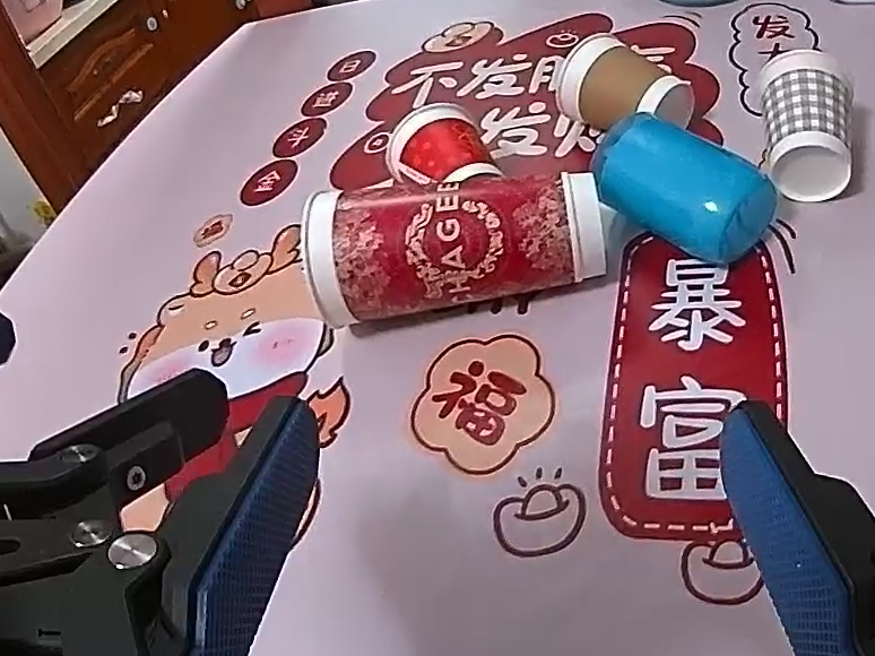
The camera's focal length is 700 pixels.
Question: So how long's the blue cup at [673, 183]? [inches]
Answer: 4.6 inches

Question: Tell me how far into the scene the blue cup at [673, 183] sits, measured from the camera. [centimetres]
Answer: 40.6 centimetres

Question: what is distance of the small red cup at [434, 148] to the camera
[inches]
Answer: 18.8 inches

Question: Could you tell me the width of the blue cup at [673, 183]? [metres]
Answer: 0.065 metres

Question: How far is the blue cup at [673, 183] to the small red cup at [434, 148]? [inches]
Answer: 6.6 inches

